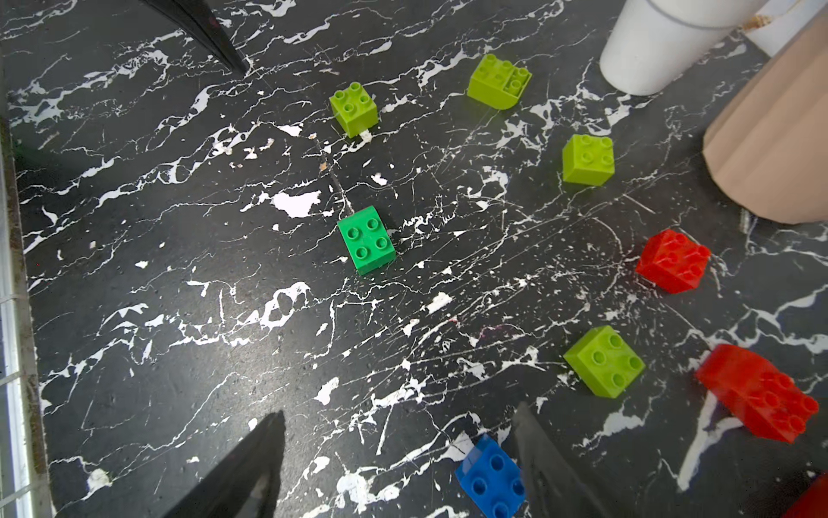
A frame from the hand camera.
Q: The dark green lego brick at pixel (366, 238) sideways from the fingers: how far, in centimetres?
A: Left: 2.9 centimetres.
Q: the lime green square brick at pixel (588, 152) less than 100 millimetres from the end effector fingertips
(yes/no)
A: No.
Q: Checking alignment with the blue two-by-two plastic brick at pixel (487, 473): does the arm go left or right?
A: Right.
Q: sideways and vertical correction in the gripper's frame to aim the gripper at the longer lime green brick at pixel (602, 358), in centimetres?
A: Right: 12.8 centimetres, down: 4.8 centimetres.
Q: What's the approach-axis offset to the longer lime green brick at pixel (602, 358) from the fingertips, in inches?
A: 3.2 inches.
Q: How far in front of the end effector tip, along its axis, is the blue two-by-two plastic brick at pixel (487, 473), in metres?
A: 0.040 metres.
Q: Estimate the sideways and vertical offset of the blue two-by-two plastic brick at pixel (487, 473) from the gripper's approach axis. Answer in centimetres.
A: Right: 5.0 centimetres, down: 9.4 centimetres.
